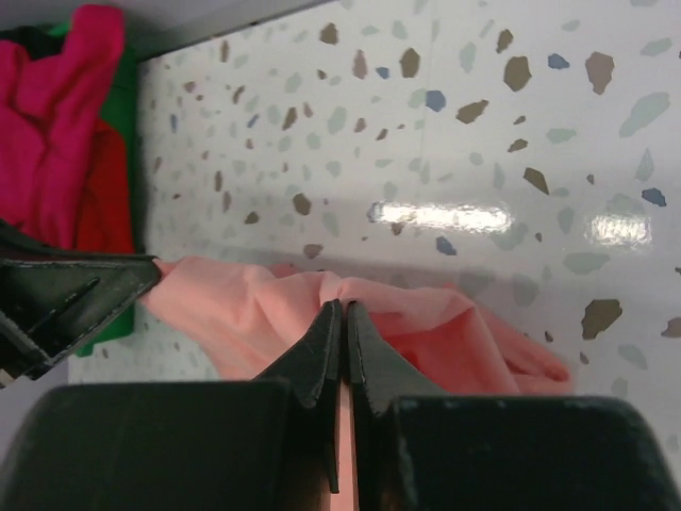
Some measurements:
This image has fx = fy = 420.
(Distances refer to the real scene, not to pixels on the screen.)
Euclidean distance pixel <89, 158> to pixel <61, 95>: 7 centimetres.
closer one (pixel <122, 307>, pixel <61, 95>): Pixel <122, 307>.
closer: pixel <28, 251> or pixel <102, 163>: Pixel <28, 251>.
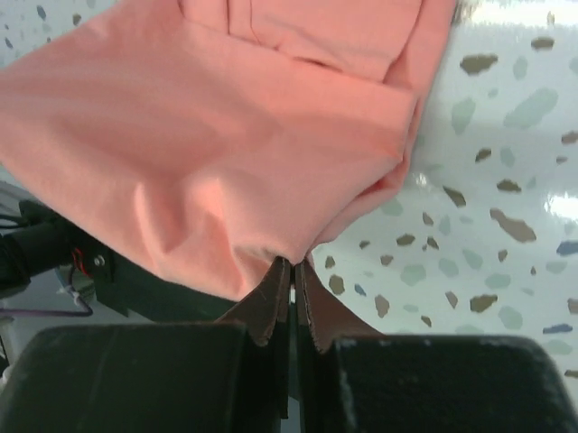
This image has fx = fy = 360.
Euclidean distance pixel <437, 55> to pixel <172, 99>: 17 centimetres.
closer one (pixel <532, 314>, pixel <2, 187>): Pixel <532, 314>.
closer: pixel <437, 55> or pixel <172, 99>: Pixel <437, 55>.
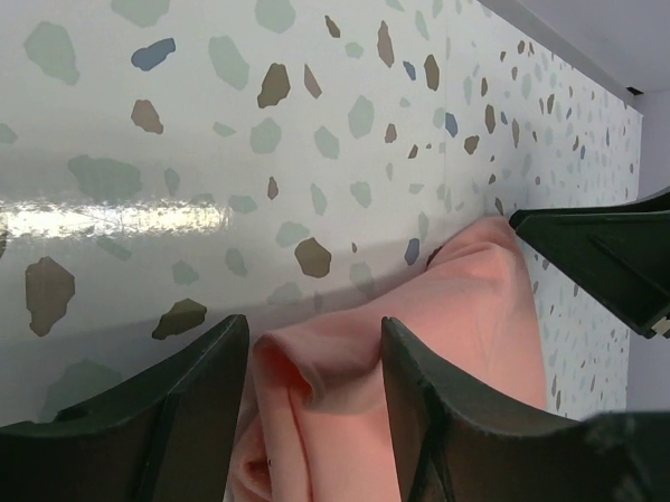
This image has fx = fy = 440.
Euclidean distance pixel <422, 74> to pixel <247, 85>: 11 centimetres.
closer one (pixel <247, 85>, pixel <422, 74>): Pixel <247, 85>.
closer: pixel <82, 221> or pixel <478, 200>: Pixel <82, 221>.
